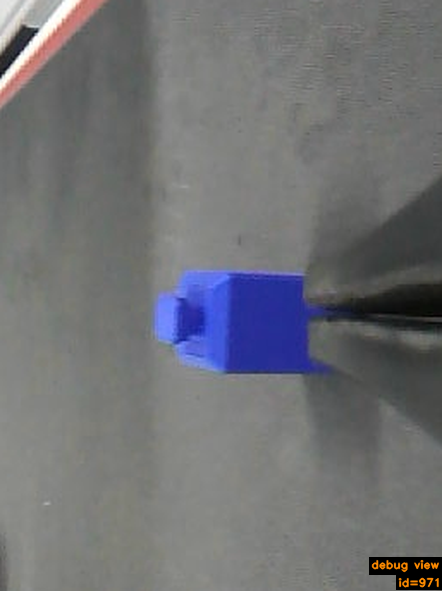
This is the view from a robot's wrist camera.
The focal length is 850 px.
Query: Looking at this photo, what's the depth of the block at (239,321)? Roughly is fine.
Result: Around 0.38 metres
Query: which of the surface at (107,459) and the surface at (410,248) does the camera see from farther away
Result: The surface at (107,459)
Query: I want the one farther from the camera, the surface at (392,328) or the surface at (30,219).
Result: The surface at (30,219)
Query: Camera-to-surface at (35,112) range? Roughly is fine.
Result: Around 0.94 metres
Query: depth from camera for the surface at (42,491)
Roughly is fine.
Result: Around 0.87 metres
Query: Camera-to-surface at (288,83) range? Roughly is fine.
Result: Around 0.48 metres
